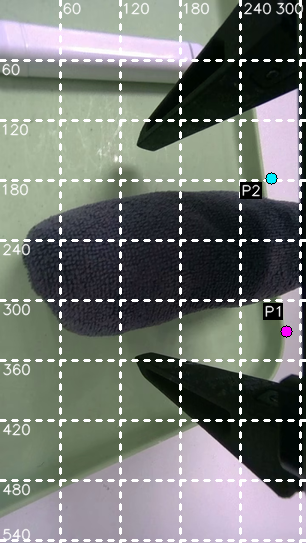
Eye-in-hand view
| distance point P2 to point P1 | 10.4 cm. |
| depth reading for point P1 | 18.6 cm. |
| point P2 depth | 18.2 cm. |
